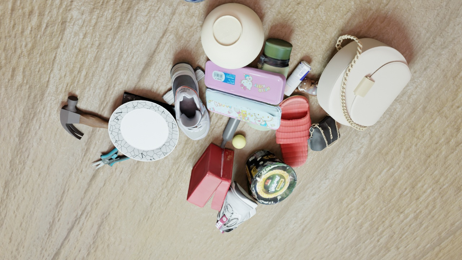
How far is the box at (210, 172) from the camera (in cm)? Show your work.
Edge pixels: (221, 147), (200, 207)
Real size across the line of sight ≈ 18.1 cm
Size in pixels = √((221 − 200)² + (207 − 147)²) = 64 px
Focal length ≈ 330 px
Depth = focal length × real size ÷ size in pixels = 330 × 18.1 ÷ 64 = 93.3 cm
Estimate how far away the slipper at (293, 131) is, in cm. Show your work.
Edge pixels: (297, 95), (289, 165)
Real size across the line of sight ≈ 20.0 cm
Size in pixels = √((297 − 289)² + (165 − 95)²) = 70 px
Depth = focal length × real size ÷ size in pixels = 330 × 20.0 ÷ 70 = 94.3 cm
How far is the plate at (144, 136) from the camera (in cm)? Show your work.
Edge pixels: (108, 130), (179, 130)
Real size across the line of sight ≈ 19.5 cm
Size in pixels = 179 − 108 = 71 px
Depth = focal length × real size ÷ size in pixels = 330 × 19.5 ÷ 71 = 90.6 cm
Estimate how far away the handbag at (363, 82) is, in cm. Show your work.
Edge pixels: (381, 42), (343, 125)
Real size across the line of sight ≈ 22.8 cm
Size in pixels = √((381 − 343)² + (125 − 42)²) = 91 px
Depth = focal length × real size ÷ size in pixels = 330 × 22.8 ÷ 91 = 82.7 cm
